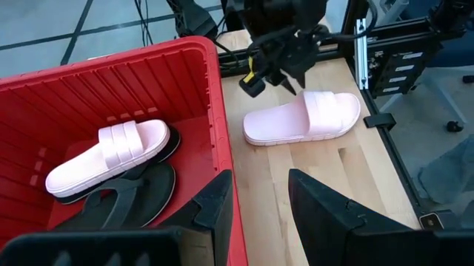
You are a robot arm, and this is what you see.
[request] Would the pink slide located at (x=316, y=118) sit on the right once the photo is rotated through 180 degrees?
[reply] no
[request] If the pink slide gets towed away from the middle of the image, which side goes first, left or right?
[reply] right
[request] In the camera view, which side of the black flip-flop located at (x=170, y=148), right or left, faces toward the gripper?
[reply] right
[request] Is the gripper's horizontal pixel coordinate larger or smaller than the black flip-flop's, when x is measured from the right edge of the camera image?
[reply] smaller
